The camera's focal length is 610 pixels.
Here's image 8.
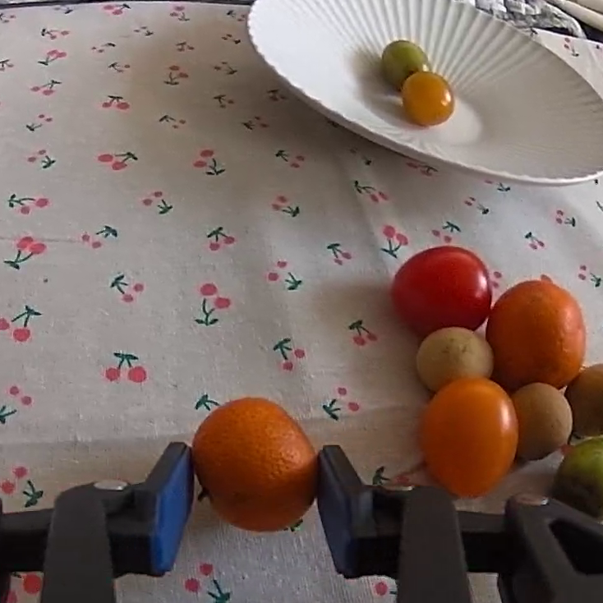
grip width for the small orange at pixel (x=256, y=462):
28 millimetres
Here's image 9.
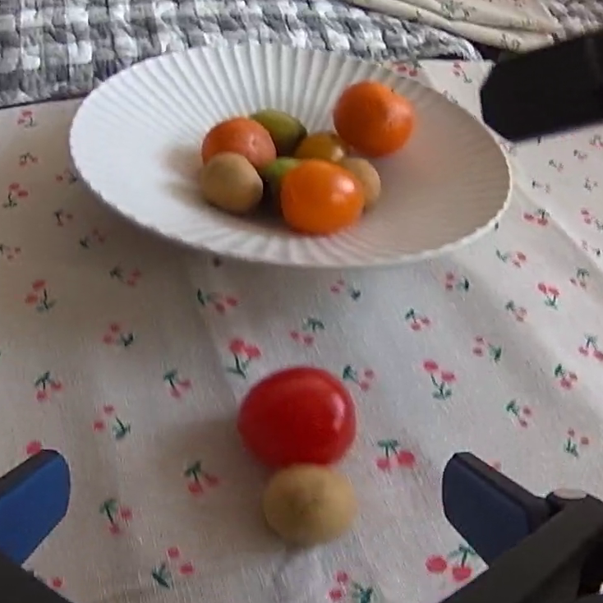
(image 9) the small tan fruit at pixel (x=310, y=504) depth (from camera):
170 millimetres
